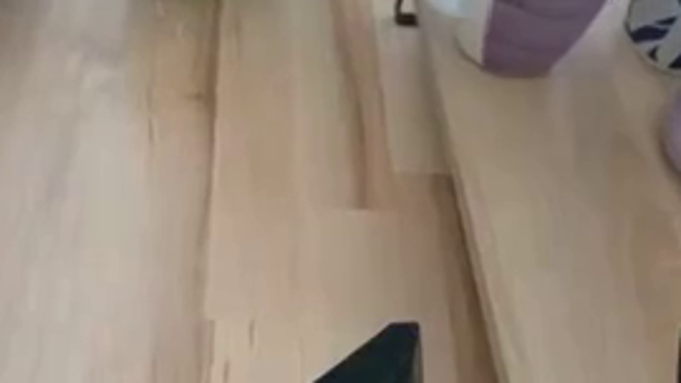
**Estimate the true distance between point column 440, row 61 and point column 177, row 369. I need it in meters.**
Roughly 0.20 m.

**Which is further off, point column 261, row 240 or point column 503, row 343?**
Point column 261, row 240.

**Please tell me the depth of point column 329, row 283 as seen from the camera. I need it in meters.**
Roughly 0.40 m.

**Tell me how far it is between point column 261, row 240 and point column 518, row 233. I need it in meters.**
Roughly 0.13 m.

